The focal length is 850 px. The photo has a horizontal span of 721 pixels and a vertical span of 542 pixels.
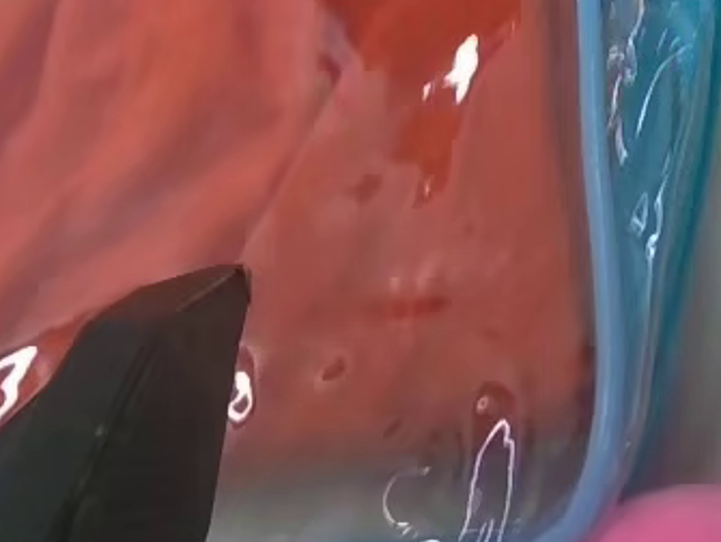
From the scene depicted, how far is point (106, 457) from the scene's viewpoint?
66mm

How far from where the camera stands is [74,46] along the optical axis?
0.547 feet

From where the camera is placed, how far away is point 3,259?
0.533ft

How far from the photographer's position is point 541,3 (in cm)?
13.2

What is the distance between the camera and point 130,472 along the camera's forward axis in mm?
69

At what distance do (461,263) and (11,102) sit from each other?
99 mm

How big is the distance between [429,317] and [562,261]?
0.022 meters

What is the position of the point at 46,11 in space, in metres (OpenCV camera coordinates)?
(-0.061, -0.051, 0.172)

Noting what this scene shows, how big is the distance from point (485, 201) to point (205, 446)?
6.1 centimetres

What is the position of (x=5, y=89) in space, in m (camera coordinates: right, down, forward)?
(-0.069, -0.036, 0.172)

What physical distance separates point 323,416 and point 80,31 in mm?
90

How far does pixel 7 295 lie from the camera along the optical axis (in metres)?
0.161

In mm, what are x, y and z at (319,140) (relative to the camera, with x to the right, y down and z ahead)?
(-7, -22, 143)

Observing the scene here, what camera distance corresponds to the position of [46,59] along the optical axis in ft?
0.556

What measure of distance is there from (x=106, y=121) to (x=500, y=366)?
89 millimetres

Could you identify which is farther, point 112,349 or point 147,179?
point 147,179

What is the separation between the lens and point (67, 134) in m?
0.165

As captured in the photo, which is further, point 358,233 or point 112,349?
point 358,233

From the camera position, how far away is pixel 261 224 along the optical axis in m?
0.142
